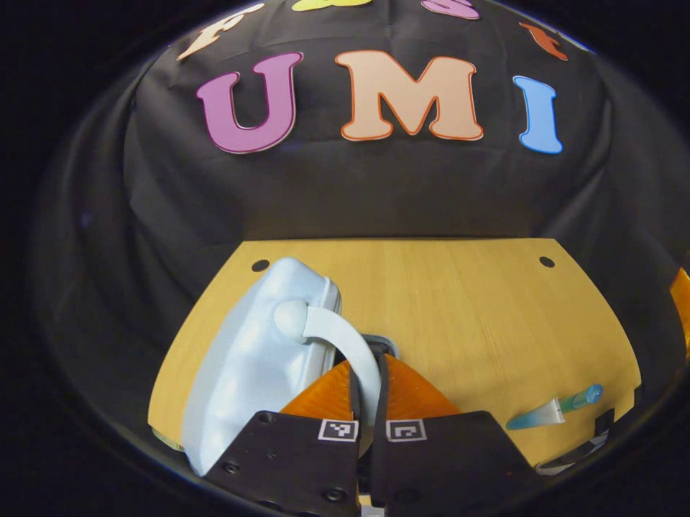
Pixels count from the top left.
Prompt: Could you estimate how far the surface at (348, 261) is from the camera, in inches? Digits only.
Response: 23.3

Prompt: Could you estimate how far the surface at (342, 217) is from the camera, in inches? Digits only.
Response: 24.5

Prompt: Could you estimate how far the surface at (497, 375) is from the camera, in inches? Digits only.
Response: 11.2

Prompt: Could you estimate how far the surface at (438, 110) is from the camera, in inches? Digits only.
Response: 15.5

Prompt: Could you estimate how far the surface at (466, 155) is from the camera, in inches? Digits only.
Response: 18.1

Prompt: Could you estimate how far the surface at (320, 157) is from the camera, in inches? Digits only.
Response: 19.9

